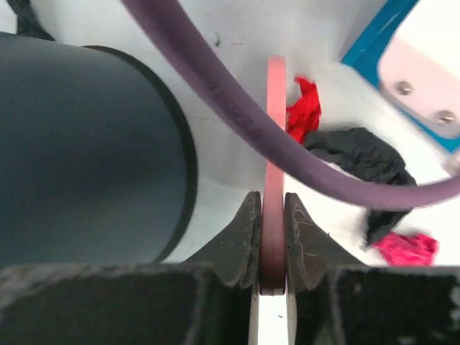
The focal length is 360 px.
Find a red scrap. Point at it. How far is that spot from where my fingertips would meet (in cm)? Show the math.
Where the fingertips would meet: pixel (277, 199), depth ≈ 14.9 cm
Red scrap: pixel (404, 250), depth ≈ 26.7 cm
Forward = object depth - fingertip depth = 26.7 - 14.9 = 11.8 cm
Right of the fingertips ≈ 9.5 cm
Down from the fingertips ≈ 5.3 cm
Straight-line distance = √(forward² + right² + down²) = √(11.8² + 9.5² + 5.3²) = 16.0 cm
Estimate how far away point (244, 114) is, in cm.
7.0
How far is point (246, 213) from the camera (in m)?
0.12
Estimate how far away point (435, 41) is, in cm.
12.3
